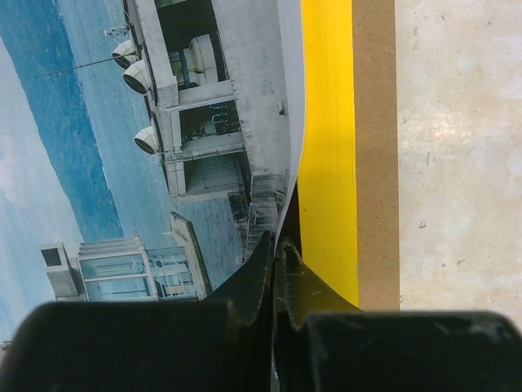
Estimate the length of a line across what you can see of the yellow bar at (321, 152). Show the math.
Physical size ≈ 2.0 cm
Edge pixels: (303, 153), (355, 152)
Size in the image = √((355 − 303)² + (153 − 152)²) = 52 px
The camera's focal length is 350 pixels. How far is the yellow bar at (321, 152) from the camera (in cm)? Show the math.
Distance = focal length × physical size / size in the image = 350 × 2.0 / 52 = 13.5 cm
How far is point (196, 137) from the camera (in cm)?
14.7
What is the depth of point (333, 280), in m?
0.144
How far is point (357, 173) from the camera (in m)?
0.140
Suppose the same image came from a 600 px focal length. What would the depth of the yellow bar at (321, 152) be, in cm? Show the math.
Distance = focal length × physical size / size in the image = 600 × 2.0 / 52 = 23.1 cm
